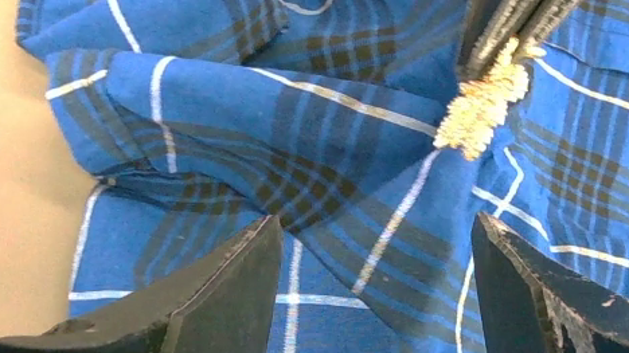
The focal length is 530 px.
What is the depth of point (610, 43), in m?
0.311
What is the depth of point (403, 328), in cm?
18.0
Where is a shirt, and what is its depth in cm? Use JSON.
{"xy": [204, 108], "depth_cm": 20.4}
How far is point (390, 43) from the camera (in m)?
0.260
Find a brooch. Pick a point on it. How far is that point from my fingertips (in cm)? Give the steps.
Where the fingertips would meet: pixel (374, 229), depth ≈ 14.9 cm
Brooch: pixel (481, 108), depth ≈ 15.0 cm
Forward = object depth − fingertip depth = 15.0 − 14.9 = 0.1 cm
Right of the fingertips ≈ 3.1 cm
Down from the fingertips ≈ -3.5 cm
Straight-line distance = √(forward² + right² + down²) = √(0.1² + 3.1² + (-3.5)²) = 4.7 cm
